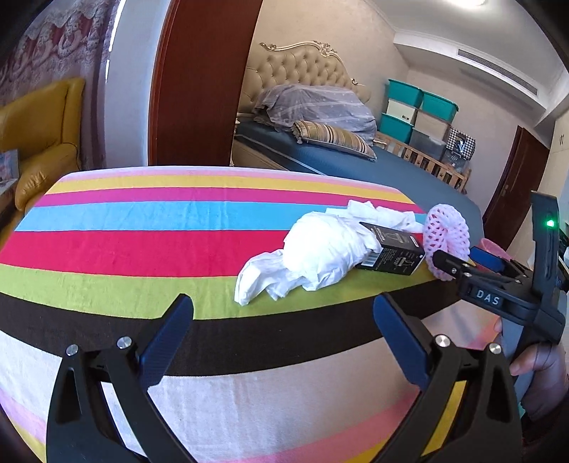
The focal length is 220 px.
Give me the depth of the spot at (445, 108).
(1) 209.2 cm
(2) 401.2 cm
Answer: (1) 209.2 cm
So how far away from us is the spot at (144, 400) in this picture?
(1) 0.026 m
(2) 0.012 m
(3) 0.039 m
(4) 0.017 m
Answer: (3) 0.039 m
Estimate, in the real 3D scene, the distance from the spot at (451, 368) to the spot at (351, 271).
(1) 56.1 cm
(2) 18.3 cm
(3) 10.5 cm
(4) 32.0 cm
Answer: (2) 18.3 cm
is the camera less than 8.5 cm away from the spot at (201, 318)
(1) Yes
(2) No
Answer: (2) No
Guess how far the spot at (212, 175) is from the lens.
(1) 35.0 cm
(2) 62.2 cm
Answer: (1) 35.0 cm
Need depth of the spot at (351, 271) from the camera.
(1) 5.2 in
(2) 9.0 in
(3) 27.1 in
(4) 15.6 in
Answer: (2) 9.0 in
